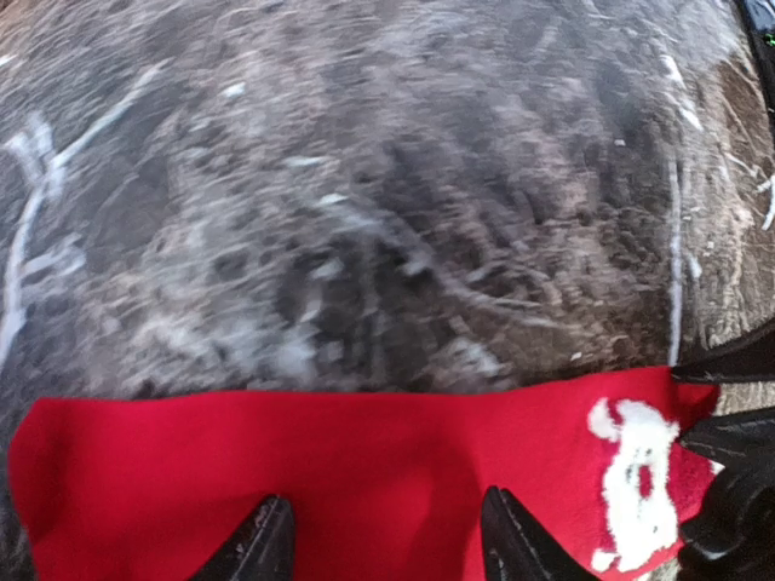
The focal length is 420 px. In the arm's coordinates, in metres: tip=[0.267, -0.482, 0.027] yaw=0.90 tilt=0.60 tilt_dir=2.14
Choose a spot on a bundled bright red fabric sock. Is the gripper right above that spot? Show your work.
Bundled bright red fabric sock: at (130, 490)
Where the gripper would land: (379, 499)
Offset right in the image: about -0.065 m
Offset up in the image: about 0.000 m
Image right, in the arm's axes = (cos(yaw), sin(yaw)) = (cos(0.90), sin(0.90)) = (0.622, 0.783)
Image up, in the arm's axes = (-sin(yaw), cos(yaw)) = (-0.783, 0.622)
Move = offset right * image right + offset up * image up = -0.065 * (0.622, 0.783) + 0.000 * (-0.783, 0.622) = (-0.040, -0.051) m
Goal = tip + move = (0.267, -0.482) + (-0.040, -0.051) = (0.227, -0.533) m
Distance to move = sqrt((-0.040)^2 + (-0.051)^2) = 0.065 m
Lined up (within 0.02 m)? 0.065 >= 0.02, so no
